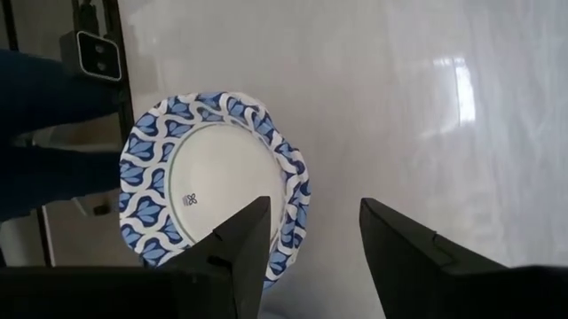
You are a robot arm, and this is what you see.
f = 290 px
Say which is more distant from the camera: the surface at (11, 244) or the surface at (196, 63).

The surface at (11, 244).

What depth does the camera see the surface at (274, 40) at?

About 0.290 m.

The surface at (432, 164) vs the surface at (277, 128), which is nearer the lens?

The surface at (432, 164).

How much distance separates the camera from the surface at (317, 214)?

About 0.284 m.

distance camera the surface at (161, 134)

About 0.250 m.

Next, the distance between the surface at (196, 63) and the surface at (317, 214).

About 0.209 m.

